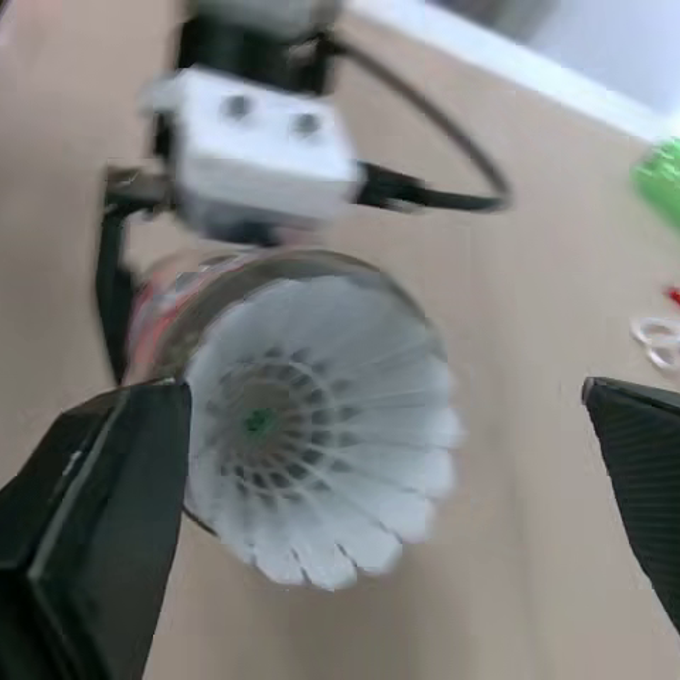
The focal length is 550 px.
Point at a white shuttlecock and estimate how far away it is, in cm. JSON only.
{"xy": [326, 425], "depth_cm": 16.4}
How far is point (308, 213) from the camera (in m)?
0.159
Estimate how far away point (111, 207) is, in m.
0.192
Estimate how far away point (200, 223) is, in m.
0.157
